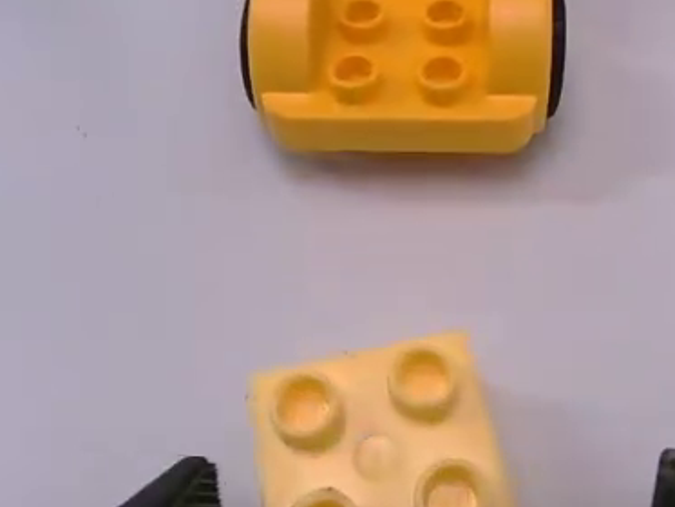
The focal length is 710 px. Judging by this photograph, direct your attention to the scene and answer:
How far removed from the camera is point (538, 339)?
12.1cm

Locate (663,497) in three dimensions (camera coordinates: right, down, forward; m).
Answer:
(0.041, 0.031, 0.086)

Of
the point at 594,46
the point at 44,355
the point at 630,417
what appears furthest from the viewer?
the point at 594,46

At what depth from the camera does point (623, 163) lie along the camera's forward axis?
13.7cm

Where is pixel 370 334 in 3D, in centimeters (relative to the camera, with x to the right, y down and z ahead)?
(0.6, 1.4, 12.6)

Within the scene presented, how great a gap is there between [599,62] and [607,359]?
0.072m

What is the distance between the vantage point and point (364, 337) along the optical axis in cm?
12.6

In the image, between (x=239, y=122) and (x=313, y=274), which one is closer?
(x=313, y=274)

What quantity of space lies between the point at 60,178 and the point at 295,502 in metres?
0.097

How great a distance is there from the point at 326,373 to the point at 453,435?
0.063 ft

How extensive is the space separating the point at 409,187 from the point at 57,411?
7.5cm

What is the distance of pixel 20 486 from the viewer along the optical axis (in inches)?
4.77

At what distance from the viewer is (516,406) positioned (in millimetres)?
115

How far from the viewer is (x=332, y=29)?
137 millimetres

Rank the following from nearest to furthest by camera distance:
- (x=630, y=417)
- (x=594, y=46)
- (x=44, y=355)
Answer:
(x=630, y=417), (x=44, y=355), (x=594, y=46)

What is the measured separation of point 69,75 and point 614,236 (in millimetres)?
128

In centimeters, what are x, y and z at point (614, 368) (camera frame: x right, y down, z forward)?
(4.7, 2.0, 11.6)

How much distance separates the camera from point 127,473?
0.392ft

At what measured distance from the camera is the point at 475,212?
13.6 cm

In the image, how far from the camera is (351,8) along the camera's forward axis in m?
0.138

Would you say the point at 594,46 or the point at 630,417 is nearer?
the point at 630,417

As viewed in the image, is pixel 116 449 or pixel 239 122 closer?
pixel 116 449
